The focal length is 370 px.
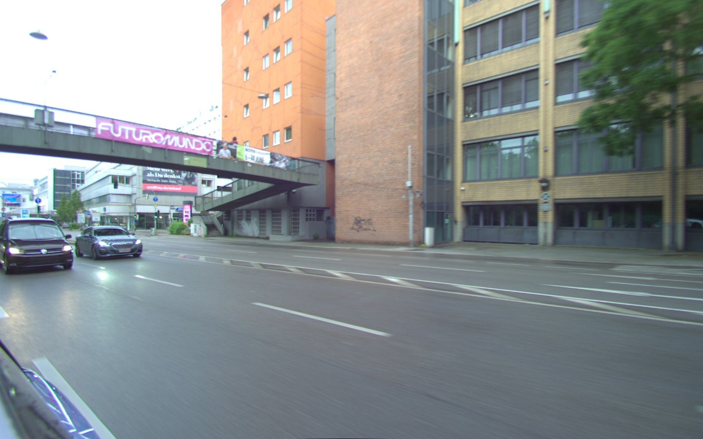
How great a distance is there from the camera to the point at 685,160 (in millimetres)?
18068

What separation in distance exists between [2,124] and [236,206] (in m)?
22.3

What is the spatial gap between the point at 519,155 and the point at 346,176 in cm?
1182

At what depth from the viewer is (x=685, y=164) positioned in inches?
712

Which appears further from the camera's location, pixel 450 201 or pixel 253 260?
pixel 450 201

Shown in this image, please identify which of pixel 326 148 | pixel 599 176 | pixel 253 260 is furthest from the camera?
pixel 326 148

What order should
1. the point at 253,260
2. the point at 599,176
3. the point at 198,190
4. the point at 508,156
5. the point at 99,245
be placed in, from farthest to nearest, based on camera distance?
1. the point at 198,190
2. the point at 508,156
3. the point at 599,176
4. the point at 99,245
5. the point at 253,260

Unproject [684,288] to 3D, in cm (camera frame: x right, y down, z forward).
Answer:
(718, 145, 776)

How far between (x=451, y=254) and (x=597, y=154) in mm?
11098

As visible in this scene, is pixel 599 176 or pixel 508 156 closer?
pixel 599 176

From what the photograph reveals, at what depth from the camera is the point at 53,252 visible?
42.3 feet

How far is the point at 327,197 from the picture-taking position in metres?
34.2

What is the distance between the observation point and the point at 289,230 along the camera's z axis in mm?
32493

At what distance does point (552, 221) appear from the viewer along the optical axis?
72.3ft

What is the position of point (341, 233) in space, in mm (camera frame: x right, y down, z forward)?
(-383, 1158, 27609)

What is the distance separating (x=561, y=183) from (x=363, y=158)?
41.2ft

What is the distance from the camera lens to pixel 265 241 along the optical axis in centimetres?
3394

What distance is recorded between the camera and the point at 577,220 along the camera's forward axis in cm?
2200

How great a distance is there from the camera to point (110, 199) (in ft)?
229

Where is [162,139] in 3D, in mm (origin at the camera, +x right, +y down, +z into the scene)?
(-9550, -3973, 18950)

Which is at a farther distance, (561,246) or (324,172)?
(324,172)

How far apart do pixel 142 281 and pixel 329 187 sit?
2529 centimetres

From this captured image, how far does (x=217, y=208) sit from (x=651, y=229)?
35.2 meters
